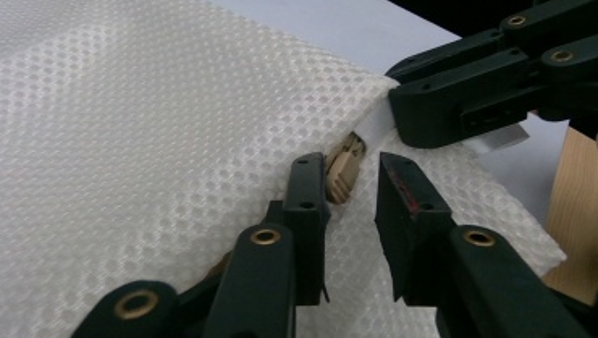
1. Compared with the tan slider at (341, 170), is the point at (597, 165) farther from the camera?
yes
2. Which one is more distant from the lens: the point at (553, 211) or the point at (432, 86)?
point at (553, 211)
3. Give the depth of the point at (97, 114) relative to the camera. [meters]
0.158
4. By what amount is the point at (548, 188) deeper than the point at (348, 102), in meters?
0.086
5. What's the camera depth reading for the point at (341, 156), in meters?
0.122
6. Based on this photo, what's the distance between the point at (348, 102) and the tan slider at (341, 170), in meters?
0.026
